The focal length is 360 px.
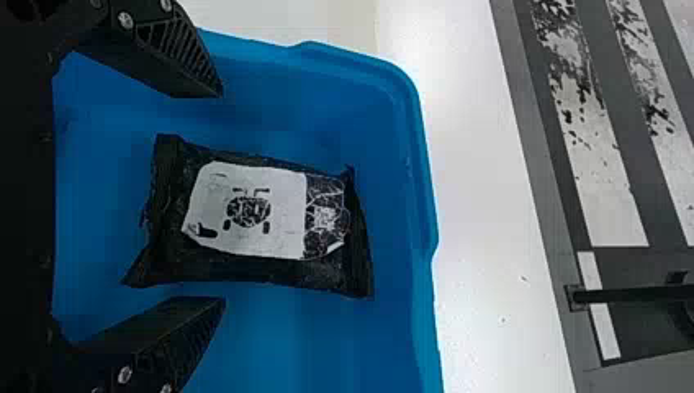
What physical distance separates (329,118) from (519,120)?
1.52 m

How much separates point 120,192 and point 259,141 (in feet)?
0.31

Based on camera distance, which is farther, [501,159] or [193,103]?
[501,159]

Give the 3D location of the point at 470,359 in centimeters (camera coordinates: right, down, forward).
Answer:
(9.0, 12.6, 27.1)

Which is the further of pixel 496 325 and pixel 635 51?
pixel 635 51

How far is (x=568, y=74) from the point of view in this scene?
1.80 metres

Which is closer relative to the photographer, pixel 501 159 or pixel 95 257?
pixel 95 257

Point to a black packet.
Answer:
(254,216)

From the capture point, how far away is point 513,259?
317 mm

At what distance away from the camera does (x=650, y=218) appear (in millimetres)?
1706

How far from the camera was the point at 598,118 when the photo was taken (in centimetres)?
178.6

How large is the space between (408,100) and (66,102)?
0.21 m

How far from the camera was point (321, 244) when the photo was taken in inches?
8.53

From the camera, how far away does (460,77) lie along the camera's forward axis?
36.0cm

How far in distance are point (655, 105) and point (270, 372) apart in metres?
2.65

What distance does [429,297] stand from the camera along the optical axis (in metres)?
0.20

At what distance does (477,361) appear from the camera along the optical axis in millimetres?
273

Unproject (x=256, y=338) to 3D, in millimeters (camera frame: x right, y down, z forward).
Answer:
(-59, 88, 218)
